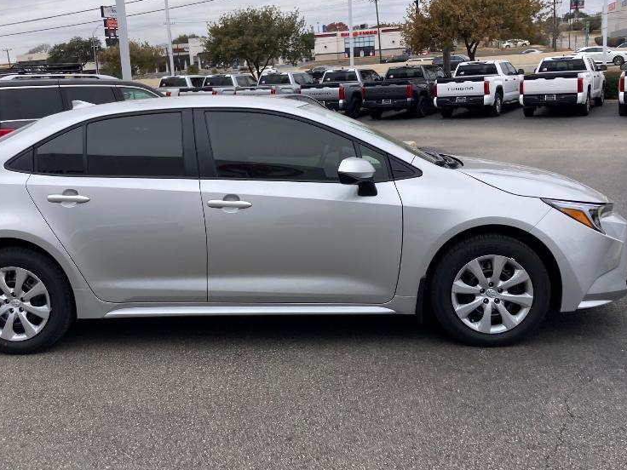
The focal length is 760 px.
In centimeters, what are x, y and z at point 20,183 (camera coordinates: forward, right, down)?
(487, -191, -34)

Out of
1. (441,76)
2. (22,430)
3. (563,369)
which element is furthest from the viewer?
(441,76)

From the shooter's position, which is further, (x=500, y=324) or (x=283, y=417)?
(x=500, y=324)

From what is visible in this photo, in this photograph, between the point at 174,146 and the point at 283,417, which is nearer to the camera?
the point at 283,417

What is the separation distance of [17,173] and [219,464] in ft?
8.17

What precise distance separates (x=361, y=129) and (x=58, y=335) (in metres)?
2.43

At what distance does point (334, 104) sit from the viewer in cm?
2865

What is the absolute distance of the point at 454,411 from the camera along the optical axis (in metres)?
4.11

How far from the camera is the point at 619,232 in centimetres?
509

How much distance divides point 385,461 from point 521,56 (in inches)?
2900

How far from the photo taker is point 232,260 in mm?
4866

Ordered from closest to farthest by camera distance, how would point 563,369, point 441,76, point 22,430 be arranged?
point 22,430 < point 563,369 < point 441,76

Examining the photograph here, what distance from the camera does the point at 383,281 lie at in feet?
16.0

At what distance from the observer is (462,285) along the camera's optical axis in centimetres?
488

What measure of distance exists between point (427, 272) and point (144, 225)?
1836 mm

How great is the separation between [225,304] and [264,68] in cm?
5020

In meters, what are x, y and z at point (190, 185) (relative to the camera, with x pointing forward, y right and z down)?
(4.84, -0.79, -0.32)

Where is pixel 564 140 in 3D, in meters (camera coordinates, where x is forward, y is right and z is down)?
(18.30, 5.88, -2.22)

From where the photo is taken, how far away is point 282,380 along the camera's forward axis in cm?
456

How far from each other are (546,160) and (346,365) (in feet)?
36.1

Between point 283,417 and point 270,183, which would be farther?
point 270,183

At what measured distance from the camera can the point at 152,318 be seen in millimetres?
5783

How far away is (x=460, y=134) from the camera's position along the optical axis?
68.7ft
